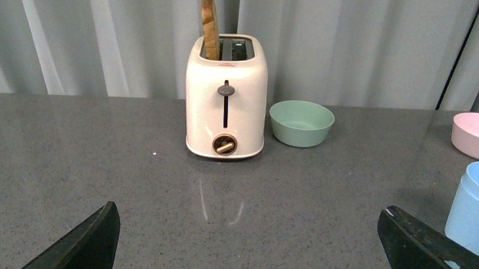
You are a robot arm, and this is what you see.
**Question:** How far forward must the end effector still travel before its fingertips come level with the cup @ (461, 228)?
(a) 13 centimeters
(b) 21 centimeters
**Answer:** b

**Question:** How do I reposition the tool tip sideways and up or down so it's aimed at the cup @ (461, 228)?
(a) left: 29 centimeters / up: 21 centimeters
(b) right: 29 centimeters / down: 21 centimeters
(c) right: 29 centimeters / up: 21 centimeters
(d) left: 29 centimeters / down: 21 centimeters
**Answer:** b

